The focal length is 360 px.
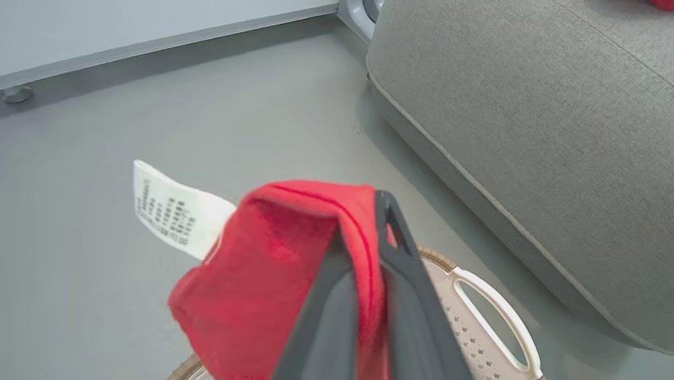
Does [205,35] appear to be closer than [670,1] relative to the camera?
No

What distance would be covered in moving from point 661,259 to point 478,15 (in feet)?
1.038

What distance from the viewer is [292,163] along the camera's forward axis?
2.028 ft

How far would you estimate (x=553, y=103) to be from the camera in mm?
349

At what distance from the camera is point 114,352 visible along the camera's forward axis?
16.33 inches

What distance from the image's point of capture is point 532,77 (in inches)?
14.15

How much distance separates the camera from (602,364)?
0.482m

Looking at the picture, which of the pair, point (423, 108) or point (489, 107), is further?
point (423, 108)

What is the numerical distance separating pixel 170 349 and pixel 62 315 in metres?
0.139

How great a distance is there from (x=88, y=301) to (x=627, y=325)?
0.647m

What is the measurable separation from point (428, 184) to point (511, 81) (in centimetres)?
28.0

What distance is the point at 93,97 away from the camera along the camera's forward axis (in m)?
0.640

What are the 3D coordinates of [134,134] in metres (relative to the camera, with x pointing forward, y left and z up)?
(0.605, 0.333, 0.091)

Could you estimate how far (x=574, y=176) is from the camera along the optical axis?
35.3 centimetres

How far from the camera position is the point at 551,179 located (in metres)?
0.374

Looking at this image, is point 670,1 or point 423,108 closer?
point 670,1

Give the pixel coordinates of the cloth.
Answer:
(260, 282)

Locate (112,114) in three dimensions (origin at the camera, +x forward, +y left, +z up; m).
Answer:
(0.623, 0.381, 0.128)
